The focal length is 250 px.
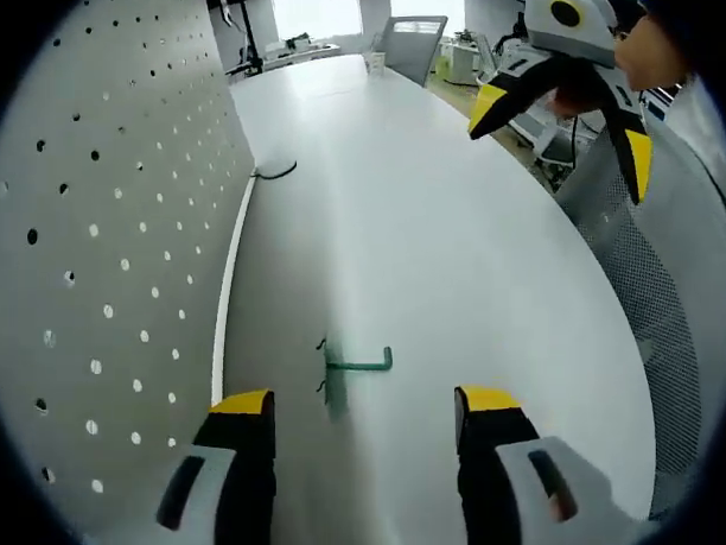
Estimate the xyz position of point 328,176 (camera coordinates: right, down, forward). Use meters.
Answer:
(-0.040, -0.110, 0.272)

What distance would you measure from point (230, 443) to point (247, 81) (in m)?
1.63

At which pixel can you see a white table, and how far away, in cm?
(454, 258), 19.2 cm

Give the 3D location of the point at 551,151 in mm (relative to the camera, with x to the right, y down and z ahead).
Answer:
(1022, -660, 959)

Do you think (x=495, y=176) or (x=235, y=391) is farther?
(x=495, y=176)

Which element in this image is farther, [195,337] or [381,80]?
[381,80]

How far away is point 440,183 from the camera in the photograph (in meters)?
0.25

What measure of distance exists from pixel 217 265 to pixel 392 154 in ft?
0.77

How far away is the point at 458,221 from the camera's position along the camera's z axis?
8.48 inches

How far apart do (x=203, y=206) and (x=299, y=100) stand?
50.3 cm

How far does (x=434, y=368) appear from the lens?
14.5 cm

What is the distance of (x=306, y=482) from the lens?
0.11 m

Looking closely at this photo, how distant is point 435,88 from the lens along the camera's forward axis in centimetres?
284.9

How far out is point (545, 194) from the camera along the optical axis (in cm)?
23.7

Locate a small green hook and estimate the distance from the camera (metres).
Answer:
(357,367), 0.147 metres

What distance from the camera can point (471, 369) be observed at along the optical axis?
0.464 feet

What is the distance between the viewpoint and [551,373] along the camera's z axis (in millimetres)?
129

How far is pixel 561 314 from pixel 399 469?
0.543 feet

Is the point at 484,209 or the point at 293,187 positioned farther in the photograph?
the point at 293,187

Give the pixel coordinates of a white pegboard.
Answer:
[99, 246]
